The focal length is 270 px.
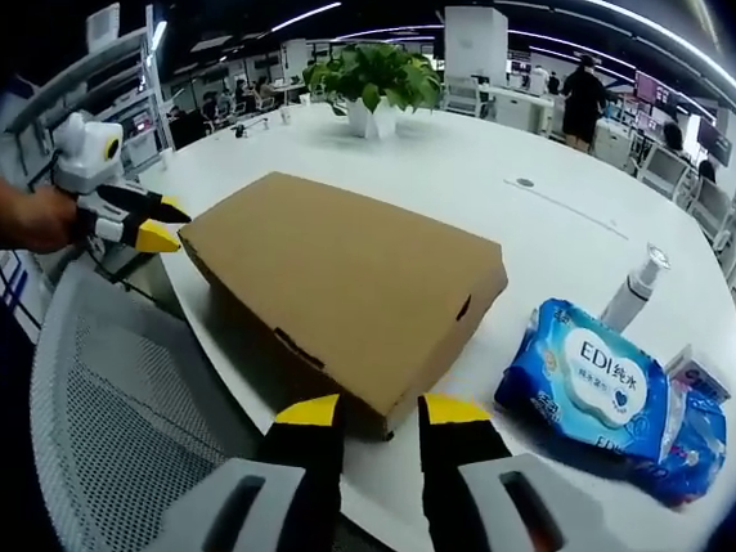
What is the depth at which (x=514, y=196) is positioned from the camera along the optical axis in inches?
17.10

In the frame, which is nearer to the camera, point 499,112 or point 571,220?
point 571,220

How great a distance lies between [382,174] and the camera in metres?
0.516

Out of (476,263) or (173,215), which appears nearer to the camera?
(476,263)

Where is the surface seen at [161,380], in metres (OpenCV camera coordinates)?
(-0.203, 0.100, 0.193)

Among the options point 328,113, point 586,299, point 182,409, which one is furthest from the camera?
point 328,113

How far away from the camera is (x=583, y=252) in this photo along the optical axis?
0.312 meters

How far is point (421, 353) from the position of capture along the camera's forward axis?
0.445 ft

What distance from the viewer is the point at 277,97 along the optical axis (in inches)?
182.05

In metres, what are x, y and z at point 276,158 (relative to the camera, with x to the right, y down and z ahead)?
(-0.256, -0.323, 0.668)

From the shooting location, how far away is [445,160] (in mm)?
563

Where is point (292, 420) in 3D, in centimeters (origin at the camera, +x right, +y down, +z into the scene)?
(-2.9, 5.4, 8.8)

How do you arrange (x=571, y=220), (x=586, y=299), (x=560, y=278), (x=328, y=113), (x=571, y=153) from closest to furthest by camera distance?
(x=586, y=299) < (x=560, y=278) < (x=571, y=220) < (x=571, y=153) < (x=328, y=113)

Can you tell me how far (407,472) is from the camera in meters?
0.159

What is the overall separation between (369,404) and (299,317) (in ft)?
0.231

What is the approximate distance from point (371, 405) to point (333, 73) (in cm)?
75.9

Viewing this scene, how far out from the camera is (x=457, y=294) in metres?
0.160

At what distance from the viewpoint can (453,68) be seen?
398.2cm

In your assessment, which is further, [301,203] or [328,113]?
[328,113]

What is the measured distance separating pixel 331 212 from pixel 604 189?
0.708 meters

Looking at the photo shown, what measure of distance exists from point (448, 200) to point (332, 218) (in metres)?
0.266

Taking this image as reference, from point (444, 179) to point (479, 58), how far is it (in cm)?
536.9

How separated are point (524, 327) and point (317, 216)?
23.0cm
